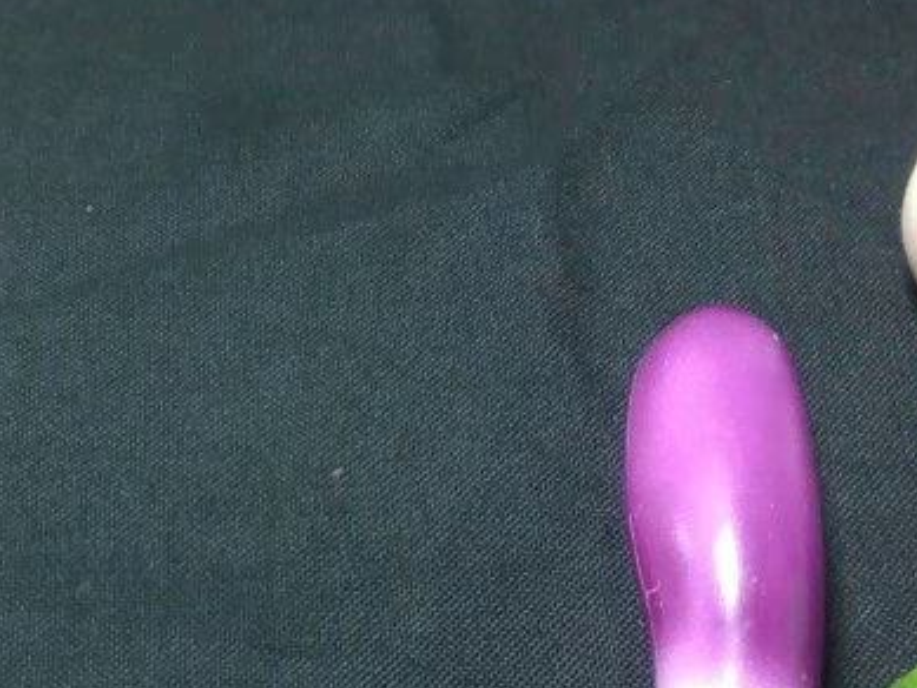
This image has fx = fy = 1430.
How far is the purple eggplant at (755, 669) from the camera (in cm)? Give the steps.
Physical size ≈ 4.0 cm
Edges: (654, 668), (819, 670)
Apparent size = √((819 − 654)² + (670 − 668)²) = 165 px
Distance from the camera = focal length × physical size ÷ apparent size = 1430 × 4.0 ÷ 165 = 34.7 cm
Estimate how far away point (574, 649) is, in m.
0.39
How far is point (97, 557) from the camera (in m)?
0.41
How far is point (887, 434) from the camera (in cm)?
42.3
